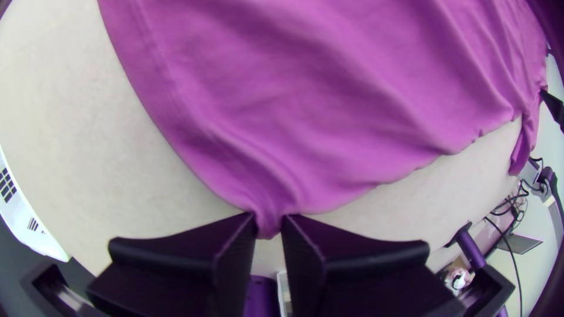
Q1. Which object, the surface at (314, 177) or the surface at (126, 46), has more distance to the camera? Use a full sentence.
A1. From the camera's viewpoint, the farther of the surface at (314, 177) and the surface at (126, 46) is the surface at (314, 177).

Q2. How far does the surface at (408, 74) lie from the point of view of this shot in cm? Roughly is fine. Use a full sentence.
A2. The camera sees the surface at (408, 74) at a depth of 8 cm.

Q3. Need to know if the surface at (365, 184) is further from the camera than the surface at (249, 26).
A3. Yes

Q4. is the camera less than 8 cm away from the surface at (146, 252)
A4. Yes

